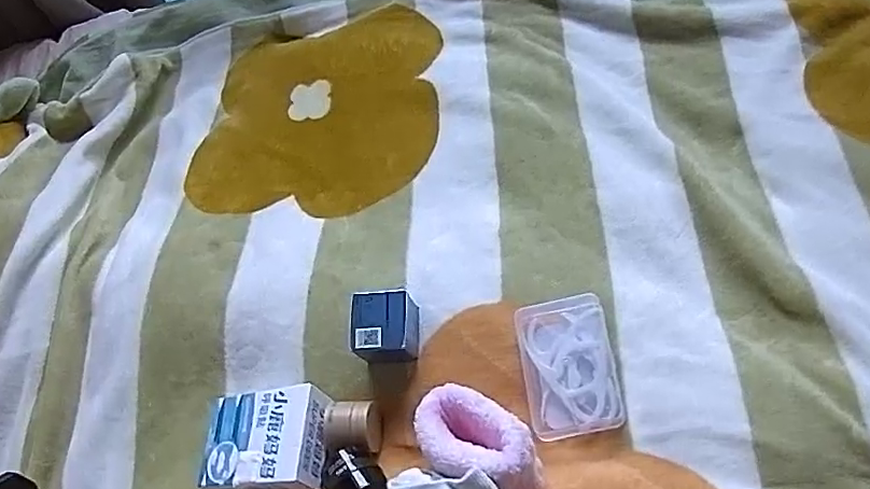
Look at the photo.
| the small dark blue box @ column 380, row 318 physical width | 4 cm |
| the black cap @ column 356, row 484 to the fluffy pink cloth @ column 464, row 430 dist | 7 cm |
